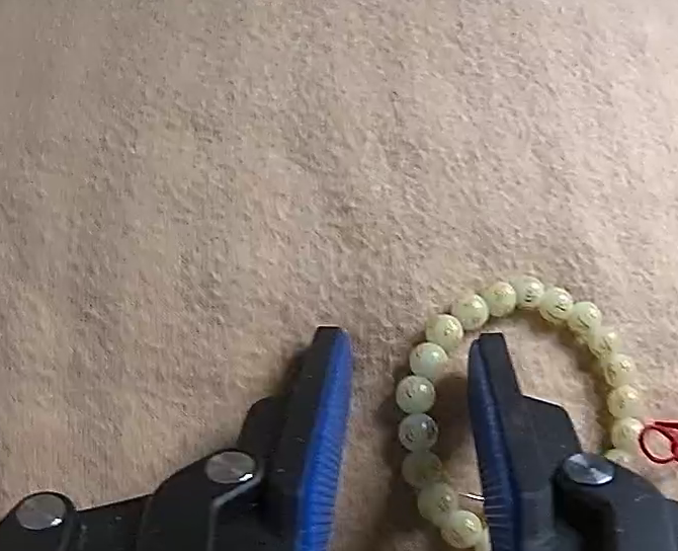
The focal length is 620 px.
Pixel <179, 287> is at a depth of 12.1 centimeters.
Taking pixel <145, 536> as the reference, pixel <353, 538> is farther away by 4.5 centimeters.
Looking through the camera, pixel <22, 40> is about 12.8 centimeters away.
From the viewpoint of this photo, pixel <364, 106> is 14.4 centimeters away.
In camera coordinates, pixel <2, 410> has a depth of 10.5 centimeters.
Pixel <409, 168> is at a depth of 14.1 centimeters.
